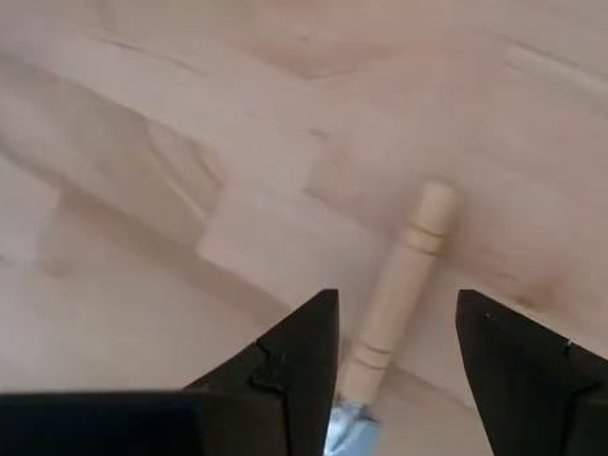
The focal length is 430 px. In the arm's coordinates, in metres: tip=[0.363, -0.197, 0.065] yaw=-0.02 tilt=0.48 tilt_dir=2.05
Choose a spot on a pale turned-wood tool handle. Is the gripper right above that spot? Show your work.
Pale turned-wood tool handle: pixel (406, 269)
Going straight down, the gripper lands at: (428, 296)
Offset right in the image ≈ -0.006 m
Offset up in the image ≈ 0.011 m
Image right, in the arm's axes = (cos(yaw), sin(yaw)) = (cos(-0.02), sin(-0.02)) = (1.000, -0.020)
Image up, in the arm's axes = (-sin(yaw), cos(yaw)) = (0.020, 1.000)
Move = offset right × image right + offset up × image up = -0.006 × (1.000, -0.020) + 0.011 × (0.020, 1.000) = (-0.006, 0.011) m
Goal = tip + move = (0.363, -0.197) + (-0.006, 0.011) = (0.357, -0.186) m
Length of the move = √((-0.006)² + 0.011²) = 0.013 m
Lined up (within 0.02 m)? 0.013 < 0.02, so yes
